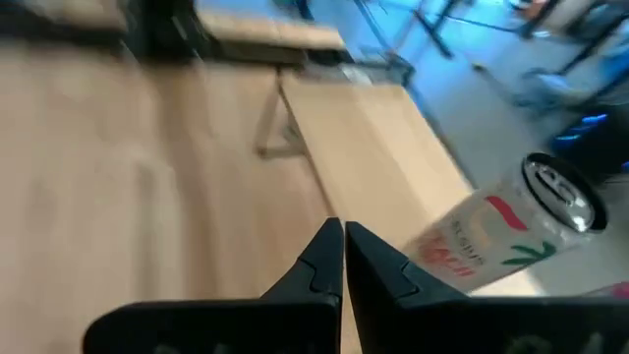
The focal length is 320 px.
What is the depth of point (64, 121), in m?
0.431
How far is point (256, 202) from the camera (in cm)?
45.6
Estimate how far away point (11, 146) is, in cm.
38.9
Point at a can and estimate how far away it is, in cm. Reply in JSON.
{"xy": [536, 215], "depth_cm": 17.6}
